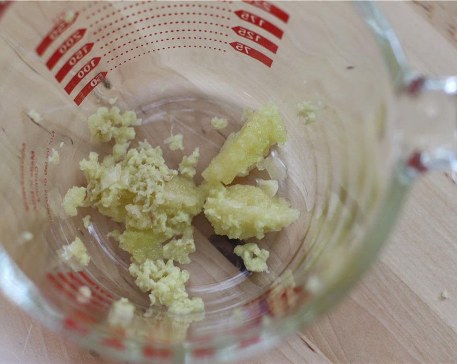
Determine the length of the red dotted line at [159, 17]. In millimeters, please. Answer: My estimate is 35 mm.
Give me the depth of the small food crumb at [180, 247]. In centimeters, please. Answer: Around 19.4 cm.
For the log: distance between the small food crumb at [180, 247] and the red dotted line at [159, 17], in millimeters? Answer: Straight line: 60 mm.
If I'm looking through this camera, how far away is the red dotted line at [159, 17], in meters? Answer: It's 0.192 m away.
